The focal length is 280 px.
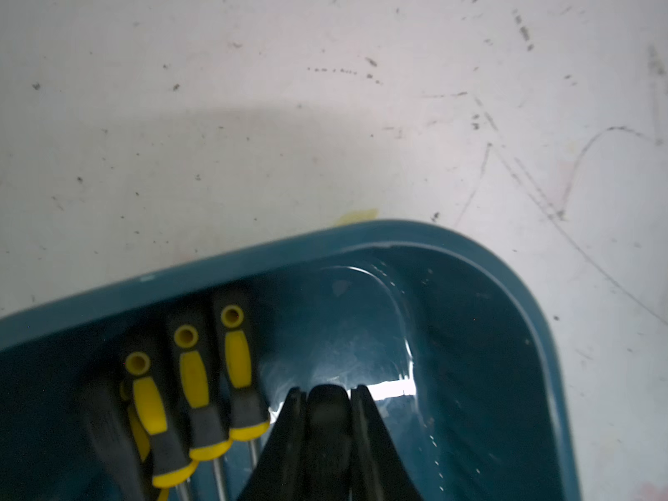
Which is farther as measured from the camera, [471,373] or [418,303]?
[418,303]

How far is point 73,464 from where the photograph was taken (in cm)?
10.7

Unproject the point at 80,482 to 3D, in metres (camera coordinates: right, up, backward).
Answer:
(-0.100, -0.085, -0.110)

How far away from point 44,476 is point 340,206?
0.473ft

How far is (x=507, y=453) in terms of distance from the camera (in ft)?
0.327

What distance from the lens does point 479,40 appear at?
0.447 feet

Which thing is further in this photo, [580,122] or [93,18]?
[580,122]

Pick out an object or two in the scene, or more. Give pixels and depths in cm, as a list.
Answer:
- storage box [366, 236]: 6.5 cm

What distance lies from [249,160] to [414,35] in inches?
3.73

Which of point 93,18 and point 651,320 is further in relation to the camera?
point 651,320

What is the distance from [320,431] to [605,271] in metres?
0.179

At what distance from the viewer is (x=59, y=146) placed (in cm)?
10.9

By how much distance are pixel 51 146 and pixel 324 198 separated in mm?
111

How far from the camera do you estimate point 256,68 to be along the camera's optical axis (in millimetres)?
119

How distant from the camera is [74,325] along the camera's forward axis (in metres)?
0.055

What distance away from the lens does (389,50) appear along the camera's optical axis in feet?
0.423

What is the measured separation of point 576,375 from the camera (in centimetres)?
16.3

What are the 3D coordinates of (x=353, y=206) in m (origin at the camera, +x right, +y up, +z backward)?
(0.009, 0.020, -0.132)
